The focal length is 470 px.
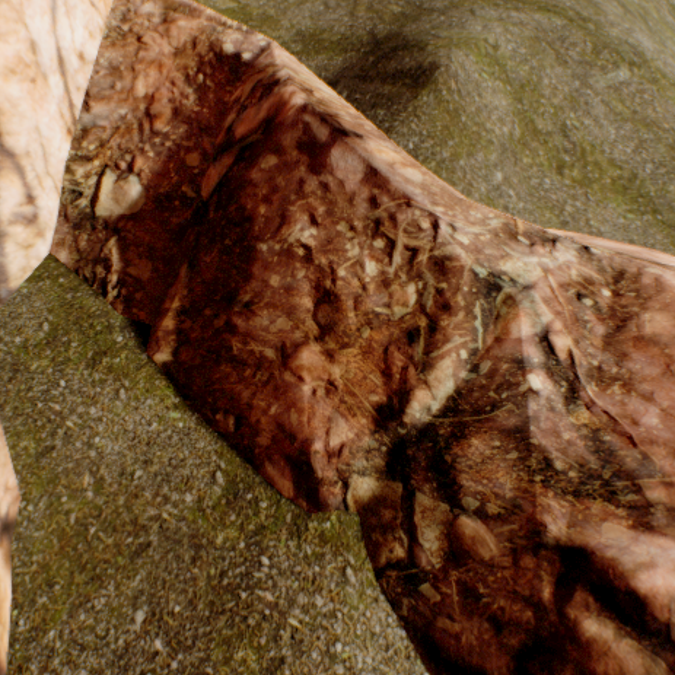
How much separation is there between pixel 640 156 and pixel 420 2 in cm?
595

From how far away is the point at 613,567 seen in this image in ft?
11.7

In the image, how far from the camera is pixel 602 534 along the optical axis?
12.1 ft

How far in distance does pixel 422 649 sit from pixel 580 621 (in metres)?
1.15

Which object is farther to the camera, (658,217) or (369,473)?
(658,217)

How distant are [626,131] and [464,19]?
3.89m

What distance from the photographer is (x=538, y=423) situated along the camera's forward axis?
4.11 meters

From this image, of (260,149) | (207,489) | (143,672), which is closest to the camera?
(143,672)

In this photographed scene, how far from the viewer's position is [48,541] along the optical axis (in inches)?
165

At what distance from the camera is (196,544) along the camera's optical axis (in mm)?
4160

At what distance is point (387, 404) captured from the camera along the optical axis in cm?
448

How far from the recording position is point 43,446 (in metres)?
4.65

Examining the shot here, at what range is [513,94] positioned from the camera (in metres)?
8.12

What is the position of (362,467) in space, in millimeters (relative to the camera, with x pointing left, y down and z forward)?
(-213, 1186, 4381)

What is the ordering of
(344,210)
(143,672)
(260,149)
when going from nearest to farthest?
(143,672)
(344,210)
(260,149)

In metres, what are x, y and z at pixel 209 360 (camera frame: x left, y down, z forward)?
(1.40, 0.24, 4.98)

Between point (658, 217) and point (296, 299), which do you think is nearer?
point (296, 299)

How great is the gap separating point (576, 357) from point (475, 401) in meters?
1.05

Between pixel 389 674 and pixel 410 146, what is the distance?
637 cm

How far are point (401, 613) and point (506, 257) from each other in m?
3.43

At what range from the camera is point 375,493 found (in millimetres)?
4328

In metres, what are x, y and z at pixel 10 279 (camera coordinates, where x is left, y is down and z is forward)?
(4.22, -0.76, 5.72)

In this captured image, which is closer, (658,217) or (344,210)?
(344,210)
